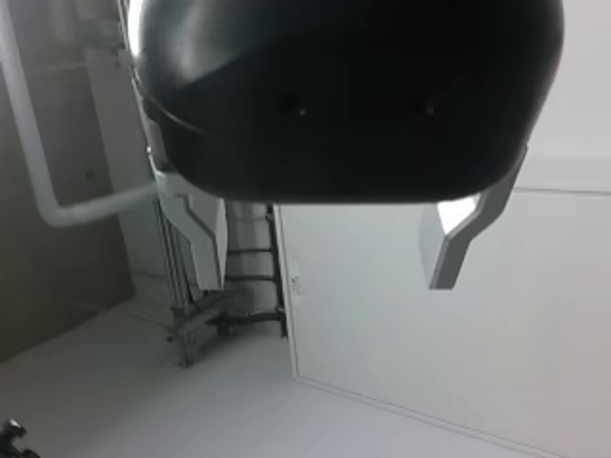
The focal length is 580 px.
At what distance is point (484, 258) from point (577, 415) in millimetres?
428

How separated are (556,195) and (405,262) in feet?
1.317

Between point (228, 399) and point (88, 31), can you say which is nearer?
point (228, 399)

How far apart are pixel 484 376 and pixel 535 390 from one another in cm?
12.3

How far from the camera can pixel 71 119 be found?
7.804ft

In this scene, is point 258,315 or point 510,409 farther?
point 258,315

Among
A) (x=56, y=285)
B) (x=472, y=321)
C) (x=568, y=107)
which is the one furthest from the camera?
(x=56, y=285)

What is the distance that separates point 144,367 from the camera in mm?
2066

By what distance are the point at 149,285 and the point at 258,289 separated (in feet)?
2.369

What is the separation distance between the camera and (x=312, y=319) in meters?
1.765

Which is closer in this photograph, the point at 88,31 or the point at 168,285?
the point at 168,285

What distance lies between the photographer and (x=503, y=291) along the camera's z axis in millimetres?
1377

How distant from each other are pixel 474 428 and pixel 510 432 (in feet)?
0.314

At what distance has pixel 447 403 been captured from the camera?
1.577m

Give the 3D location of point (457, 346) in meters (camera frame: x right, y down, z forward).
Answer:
(0.389, 0.302, 1.499)

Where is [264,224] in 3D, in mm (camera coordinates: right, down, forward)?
(-145, -17, 2037)

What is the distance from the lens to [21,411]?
1.871 m

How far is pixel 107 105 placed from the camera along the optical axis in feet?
7.925

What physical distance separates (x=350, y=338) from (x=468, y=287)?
0.424m

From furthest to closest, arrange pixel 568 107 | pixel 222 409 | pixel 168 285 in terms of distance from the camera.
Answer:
pixel 168 285 → pixel 222 409 → pixel 568 107

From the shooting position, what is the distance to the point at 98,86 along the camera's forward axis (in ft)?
7.930

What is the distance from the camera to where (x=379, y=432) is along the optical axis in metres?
1.606

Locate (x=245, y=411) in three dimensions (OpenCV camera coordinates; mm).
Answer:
(-184, 557, 1752)
